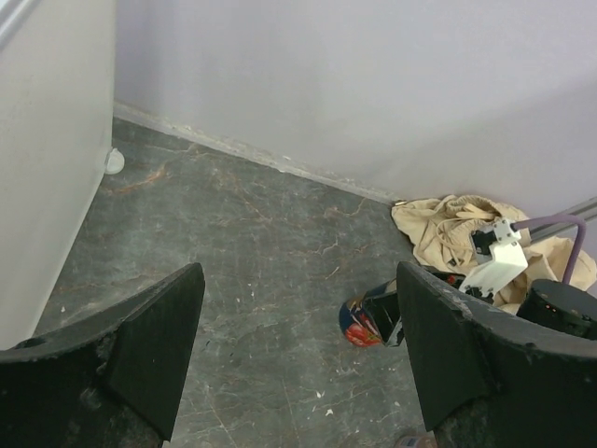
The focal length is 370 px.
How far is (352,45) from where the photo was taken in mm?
412

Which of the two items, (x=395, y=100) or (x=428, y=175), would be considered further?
(x=428, y=175)

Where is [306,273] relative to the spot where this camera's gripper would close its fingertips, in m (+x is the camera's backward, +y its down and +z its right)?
(-0.384, 0.055, 0.005)

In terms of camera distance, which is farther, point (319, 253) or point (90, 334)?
point (319, 253)

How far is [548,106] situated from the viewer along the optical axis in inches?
19.11

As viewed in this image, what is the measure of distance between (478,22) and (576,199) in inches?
19.85

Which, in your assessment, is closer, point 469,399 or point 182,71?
point 469,399

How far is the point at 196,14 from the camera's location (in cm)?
38.6

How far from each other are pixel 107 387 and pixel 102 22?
294mm

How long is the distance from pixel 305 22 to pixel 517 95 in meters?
0.291

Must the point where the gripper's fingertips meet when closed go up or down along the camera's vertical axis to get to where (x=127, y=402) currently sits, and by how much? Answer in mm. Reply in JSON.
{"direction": "down", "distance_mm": 23}

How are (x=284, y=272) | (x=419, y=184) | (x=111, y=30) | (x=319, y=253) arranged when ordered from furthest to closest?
(x=419, y=184) > (x=319, y=253) > (x=284, y=272) > (x=111, y=30)

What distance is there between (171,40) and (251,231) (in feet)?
0.843

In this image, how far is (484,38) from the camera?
40.0cm

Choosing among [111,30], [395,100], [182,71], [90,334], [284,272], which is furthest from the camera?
[284,272]

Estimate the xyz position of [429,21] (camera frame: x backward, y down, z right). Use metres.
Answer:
(-0.384, -0.215, 0.133)

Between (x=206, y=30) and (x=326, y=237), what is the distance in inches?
12.96

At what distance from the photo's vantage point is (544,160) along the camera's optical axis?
589mm

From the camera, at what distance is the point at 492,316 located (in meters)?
0.089

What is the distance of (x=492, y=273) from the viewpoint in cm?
36.3

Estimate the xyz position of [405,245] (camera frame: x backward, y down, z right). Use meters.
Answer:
(-0.655, 0.039, 0.182)

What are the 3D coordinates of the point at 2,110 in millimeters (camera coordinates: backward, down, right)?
(-177, -55, -149)

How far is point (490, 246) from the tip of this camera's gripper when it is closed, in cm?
27.9

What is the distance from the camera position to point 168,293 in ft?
0.359

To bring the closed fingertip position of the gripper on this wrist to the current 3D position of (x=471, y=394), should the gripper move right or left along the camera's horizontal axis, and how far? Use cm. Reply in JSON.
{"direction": "right", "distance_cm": 4.1}

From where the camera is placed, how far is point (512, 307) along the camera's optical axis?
627 millimetres

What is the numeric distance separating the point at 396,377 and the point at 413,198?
323 millimetres
